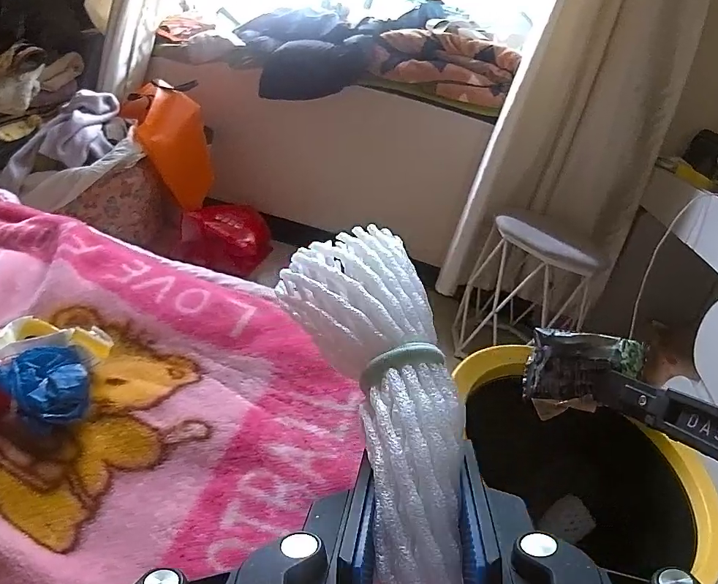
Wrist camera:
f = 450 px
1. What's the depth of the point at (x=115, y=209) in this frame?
About 127.2 centimeters.
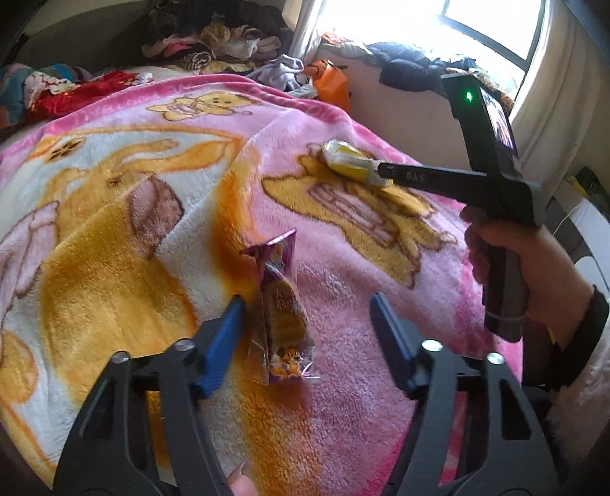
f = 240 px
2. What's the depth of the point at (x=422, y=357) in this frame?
About 6.8 centimeters.
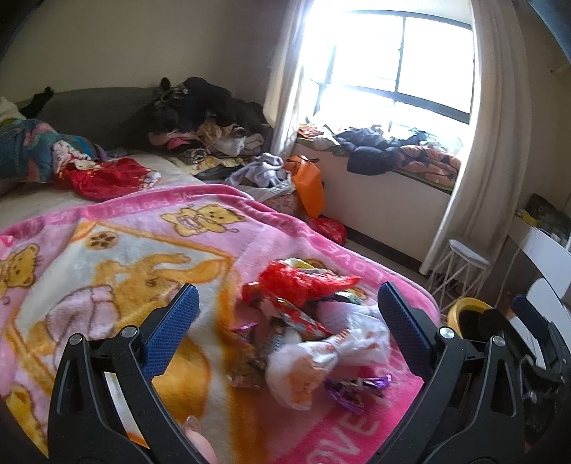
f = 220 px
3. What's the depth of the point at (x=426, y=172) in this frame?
About 126.7 centimeters.
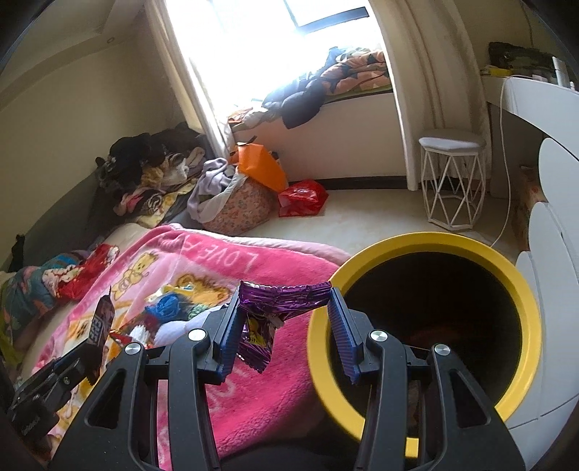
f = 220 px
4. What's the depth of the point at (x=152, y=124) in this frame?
About 204.4 centimeters.
